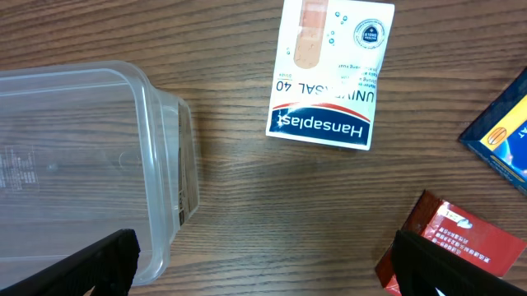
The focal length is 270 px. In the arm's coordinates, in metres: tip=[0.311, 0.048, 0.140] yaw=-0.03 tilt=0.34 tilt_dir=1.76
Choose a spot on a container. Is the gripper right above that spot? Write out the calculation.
Container: pixel (97, 160)
Going straight down, the gripper lands at: (274, 169)
Gap right in the image ≈ -0.175 m
Gap up in the image ≈ 0.005 m
Image right, in the arm's axes = (cos(yaw), sin(yaw)) = (cos(-0.03), sin(-0.03)) = (1.000, -0.030)
Image up, in the arm's axes = (-sin(yaw), cos(yaw)) = (0.030, 1.000)
Move = gap right × image right + gap up × image up = -0.175 × (1.000, -0.030) + 0.005 × (0.030, 1.000) = (-0.175, 0.010) m
Target = tip + move = (0.311, 0.048) + (-0.175, 0.010) = (0.136, 0.058) m
Length of the move = √((-0.175)² + 0.010²) = 0.175 m
Lined up (within 0.02 m)? 0.175 ≥ 0.02, so no
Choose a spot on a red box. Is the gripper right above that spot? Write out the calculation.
Red box: pixel (447, 225)
Going straight down, the gripper lands at: (274, 169)
Gap right in the image ≈ 0.134 m
Gap up in the image ≈ -0.035 m
Image right, in the arm's axes = (cos(yaw), sin(yaw)) = (cos(-0.03), sin(-0.03)) = (1.000, -0.030)
Image up, in the arm's axes = (-sin(yaw), cos(yaw)) = (0.030, 1.000)
Move = gap right × image right + gap up × image up = 0.134 × (1.000, -0.030) + (-0.035) × (0.030, 1.000) = (0.133, -0.039) m
Target = tip + move = (0.311, 0.048) + (0.133, -0.039) = (0.444, 0.009) m
Length of the move = √(0.133² + (-0.039)²) = 0.139 m
Lined up (within 0.02 m)? 0.139 ≥ 0.02, so no
